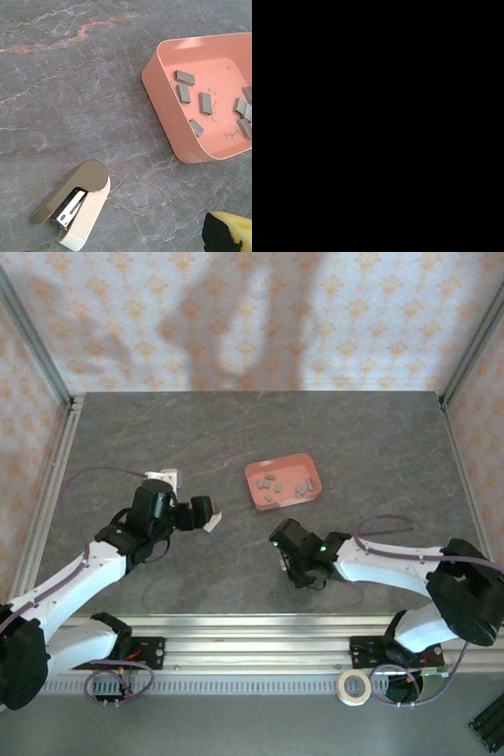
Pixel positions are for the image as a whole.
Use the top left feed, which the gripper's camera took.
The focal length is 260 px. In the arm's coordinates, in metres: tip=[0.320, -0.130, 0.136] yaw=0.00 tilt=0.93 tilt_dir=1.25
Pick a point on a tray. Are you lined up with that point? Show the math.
Tray: pixel (166, 108)
Where the gripper would land if it went straight down: (32, 235)
Error right in the image: about 0.120 m
Error up in the image: about 0.117 m
Image right, in the arm's axes = (cos(yaw), sin(yaw)) = (cos(0.00), sin(0.00)) = (1.000, 0.000)
Image up, in the arm's axes = (-sin(yaw), cos(yaw)) = (0.000, 1.000)
Move = error right * image right + error up * image up = 0.120 * (1.000, 0.000) + 0.117 * (0.000, 1.000) = (0.120, 0.117) m
Target = tip + move = (0.320, -0.130) + (0.120, 0.117) = (0.440, -0.013) m
Length of the move = sqrt(0.120^2 + 0.117^2) = 0.168 m
Lined up (within 0.02 m)? 0.168 >= 0.02, so no
